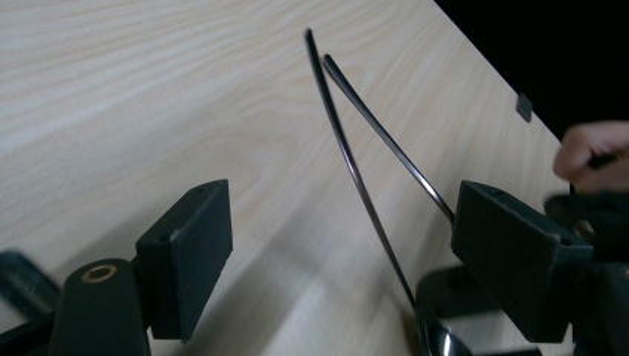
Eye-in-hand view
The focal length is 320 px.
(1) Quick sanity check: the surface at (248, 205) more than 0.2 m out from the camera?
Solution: no
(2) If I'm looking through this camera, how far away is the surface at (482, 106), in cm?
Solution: 31.2 cm
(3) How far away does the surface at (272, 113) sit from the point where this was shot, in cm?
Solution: 16.9 cm
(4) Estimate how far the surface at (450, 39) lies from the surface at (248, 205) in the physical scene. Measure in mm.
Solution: 309 mm
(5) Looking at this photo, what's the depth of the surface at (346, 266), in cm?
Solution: 15.3 cm
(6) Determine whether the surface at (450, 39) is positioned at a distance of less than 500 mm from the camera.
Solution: yes
